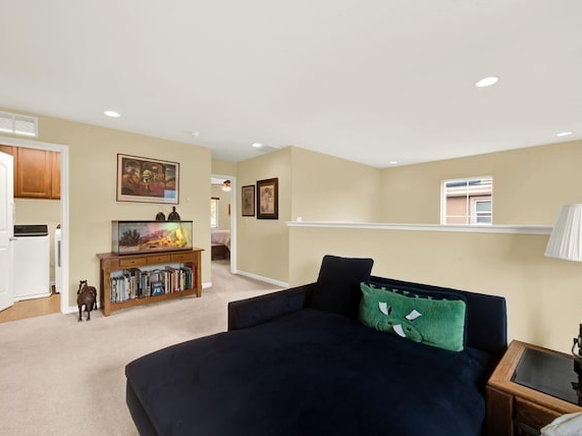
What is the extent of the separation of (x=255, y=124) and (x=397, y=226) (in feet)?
7.21

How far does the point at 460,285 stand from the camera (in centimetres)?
231

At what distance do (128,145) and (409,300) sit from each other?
4114mm

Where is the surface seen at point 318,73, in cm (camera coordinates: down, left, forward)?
(-122, -24, 231)

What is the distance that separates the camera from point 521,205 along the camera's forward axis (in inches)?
181

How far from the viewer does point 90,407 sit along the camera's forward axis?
179 centimetres

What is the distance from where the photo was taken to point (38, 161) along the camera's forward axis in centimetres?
453

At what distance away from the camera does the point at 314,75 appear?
7.68ft

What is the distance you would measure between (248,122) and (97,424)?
10.3ft

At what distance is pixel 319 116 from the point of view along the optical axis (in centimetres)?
328

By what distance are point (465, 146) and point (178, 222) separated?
4818 millimetres

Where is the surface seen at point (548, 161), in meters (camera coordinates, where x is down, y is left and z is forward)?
(-0.92, -4.20, 4.33)

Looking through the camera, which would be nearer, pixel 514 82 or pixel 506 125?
pixel 514 82

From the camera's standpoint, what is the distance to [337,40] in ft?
6.12

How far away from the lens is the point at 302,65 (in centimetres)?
219

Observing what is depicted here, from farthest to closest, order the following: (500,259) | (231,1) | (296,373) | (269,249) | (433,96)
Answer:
1. (269,249)
2. (433,96)
3. (500,259)
4. (231,1)
5. (296,373)

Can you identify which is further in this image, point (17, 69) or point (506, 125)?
point (506, 125)

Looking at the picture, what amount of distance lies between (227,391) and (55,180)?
525cm

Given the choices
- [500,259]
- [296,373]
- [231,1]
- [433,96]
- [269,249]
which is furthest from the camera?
[269,249]

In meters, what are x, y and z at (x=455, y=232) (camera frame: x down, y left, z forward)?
(0.13, -1.44, 2.36)

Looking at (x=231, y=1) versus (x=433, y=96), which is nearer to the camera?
(x=231, y=1)

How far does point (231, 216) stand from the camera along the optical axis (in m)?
5.91

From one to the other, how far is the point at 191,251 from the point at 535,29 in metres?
4.24
